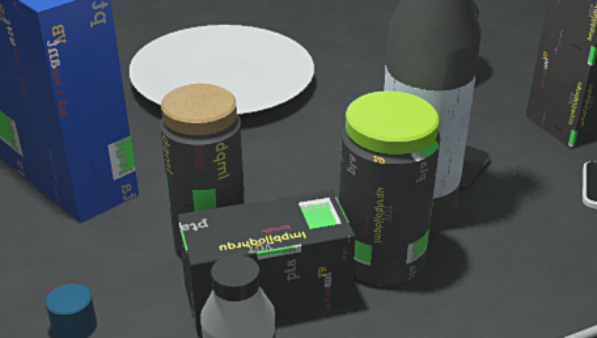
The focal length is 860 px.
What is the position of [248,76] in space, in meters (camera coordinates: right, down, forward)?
(-0.057, -0.105, 1.006)

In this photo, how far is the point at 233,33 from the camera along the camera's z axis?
41.71 inches

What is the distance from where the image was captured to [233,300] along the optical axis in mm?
547

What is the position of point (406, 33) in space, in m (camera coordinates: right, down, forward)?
(0.085, -0.107, 0.684)

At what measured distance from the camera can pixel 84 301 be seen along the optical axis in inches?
26.36

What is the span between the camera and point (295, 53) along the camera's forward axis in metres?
1.02

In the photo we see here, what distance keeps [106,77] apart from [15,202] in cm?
16.4

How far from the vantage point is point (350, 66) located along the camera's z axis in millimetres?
1037

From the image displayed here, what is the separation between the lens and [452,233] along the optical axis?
2.570 feet

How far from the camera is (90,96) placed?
744mm

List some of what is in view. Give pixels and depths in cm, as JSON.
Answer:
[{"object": "cylinder", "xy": [71, 312], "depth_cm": 66.1}, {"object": "box", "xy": [593, 36], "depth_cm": 82.5}]

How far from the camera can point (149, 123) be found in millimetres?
931
